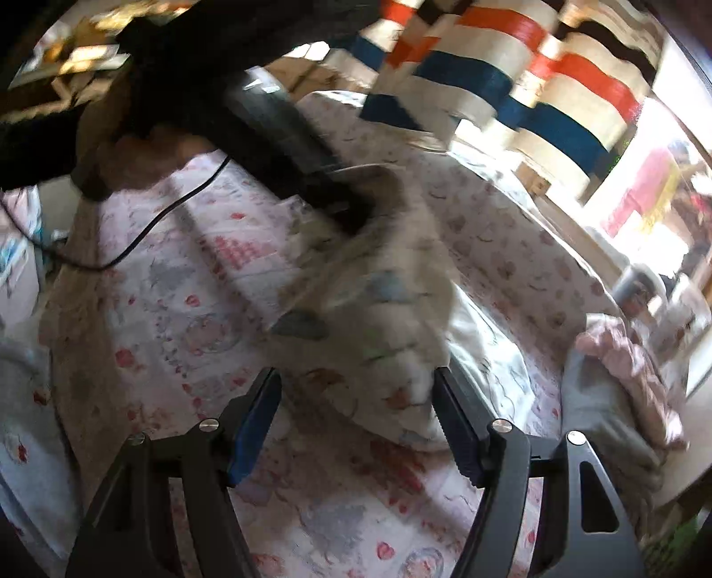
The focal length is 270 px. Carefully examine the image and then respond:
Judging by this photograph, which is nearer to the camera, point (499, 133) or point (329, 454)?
point (329, 454)

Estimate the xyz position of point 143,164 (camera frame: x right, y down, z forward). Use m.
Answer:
(-0.111, -0.071, 0.097)

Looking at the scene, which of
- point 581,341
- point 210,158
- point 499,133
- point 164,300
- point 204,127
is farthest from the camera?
point 499,133

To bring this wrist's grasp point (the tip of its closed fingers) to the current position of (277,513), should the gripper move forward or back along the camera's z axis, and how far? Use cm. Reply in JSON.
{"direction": "back", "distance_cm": 4.2}

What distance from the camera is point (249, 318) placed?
15.3cm

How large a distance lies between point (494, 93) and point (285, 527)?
1.692ft

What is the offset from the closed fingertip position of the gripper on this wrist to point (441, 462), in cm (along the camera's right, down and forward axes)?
(4.9, 6.0, 0.7)

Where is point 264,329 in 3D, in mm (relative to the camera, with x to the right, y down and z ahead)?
(-53, 17, 152)

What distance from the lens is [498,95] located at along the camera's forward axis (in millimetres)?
291

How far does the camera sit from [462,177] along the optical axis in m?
0.436

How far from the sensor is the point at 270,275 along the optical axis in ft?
0.610

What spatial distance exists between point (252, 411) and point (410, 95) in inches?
19.20

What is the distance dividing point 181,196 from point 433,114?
1.281 ft

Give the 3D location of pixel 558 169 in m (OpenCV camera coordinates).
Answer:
(0.303, -0.196, 0.292)

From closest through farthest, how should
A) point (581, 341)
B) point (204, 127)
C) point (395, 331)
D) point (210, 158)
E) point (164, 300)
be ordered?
point (204, 127) < point (395, 331) < point (164, 300) < point (581, 341) < point (210, 158)

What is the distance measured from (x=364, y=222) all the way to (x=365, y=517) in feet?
0.463

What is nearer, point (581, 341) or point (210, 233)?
point (210, 233)

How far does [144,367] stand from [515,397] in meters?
0.266

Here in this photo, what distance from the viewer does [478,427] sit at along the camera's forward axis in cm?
7.2

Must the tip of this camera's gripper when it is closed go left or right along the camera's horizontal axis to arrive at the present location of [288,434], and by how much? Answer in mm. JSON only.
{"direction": "left", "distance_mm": 35}

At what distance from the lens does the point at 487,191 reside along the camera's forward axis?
414mm

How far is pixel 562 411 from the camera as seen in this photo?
0.235m

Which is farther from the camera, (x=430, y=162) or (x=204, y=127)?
(x=430, y=162)

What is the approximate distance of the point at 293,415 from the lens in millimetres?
128

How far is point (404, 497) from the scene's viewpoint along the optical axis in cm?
11.6

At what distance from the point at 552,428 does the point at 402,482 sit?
20.8 cm

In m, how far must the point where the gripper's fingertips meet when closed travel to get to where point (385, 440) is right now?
0.044
